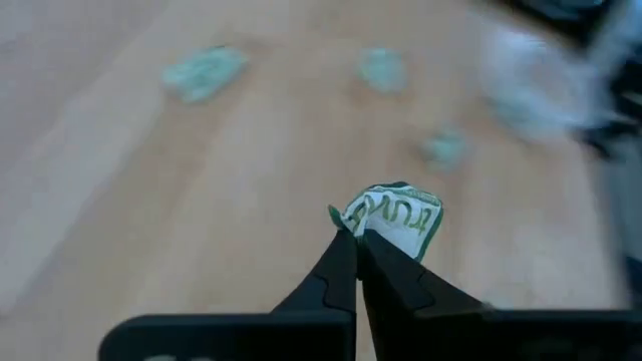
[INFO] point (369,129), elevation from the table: 0.000 m
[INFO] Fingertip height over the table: 0.109 m
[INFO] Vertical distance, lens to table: 0.208 m
